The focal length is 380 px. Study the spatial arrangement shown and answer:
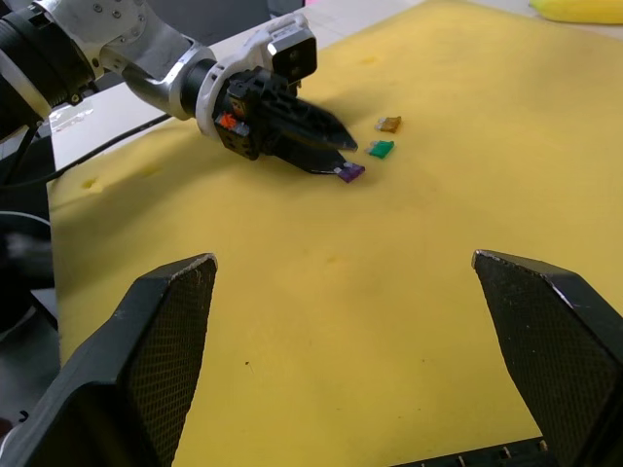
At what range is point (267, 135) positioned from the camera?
28.3 cm

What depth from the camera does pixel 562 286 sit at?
71mm

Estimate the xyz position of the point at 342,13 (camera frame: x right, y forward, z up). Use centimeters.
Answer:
(4.3, 55.3, 31.9)

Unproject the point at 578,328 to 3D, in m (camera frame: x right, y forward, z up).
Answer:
(0.045, 0.063, -0.016)

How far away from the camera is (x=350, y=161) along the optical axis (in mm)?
294

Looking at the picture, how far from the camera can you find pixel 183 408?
0.076 m

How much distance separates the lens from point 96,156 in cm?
39.3

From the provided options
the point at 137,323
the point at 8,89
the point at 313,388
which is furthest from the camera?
the point at 8,89

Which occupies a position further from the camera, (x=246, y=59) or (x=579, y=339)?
(x=246, y=59)

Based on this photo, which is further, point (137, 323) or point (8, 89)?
point (8, 89)

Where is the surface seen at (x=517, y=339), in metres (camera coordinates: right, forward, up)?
(0.045, 0.083, -0.024)

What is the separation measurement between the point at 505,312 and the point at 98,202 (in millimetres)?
340

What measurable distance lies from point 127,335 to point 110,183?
1.094ft

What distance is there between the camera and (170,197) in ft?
1.017

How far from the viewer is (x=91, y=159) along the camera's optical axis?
0.390 meters

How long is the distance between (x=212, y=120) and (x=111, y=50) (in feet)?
0.283

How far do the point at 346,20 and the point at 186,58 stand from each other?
1.059 ft

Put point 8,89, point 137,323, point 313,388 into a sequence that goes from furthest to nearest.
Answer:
point 8,89, point 313,388, point 137,323

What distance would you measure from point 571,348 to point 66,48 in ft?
1.044

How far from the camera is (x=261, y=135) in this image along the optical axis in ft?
0.921

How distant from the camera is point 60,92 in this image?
10.46 inches

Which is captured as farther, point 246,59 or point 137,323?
point 246,59
